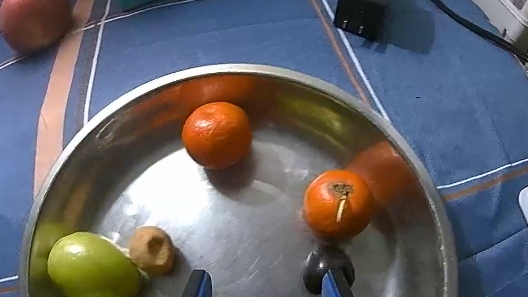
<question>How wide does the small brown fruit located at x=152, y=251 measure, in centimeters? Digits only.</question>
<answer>2.8</answer>
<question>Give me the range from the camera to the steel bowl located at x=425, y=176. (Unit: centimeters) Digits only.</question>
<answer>15.7</answer>
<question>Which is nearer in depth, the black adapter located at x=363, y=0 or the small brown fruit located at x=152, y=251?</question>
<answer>small brown fruit</answer>
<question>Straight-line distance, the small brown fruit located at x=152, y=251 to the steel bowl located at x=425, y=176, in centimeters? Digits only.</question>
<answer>14.8</answer>
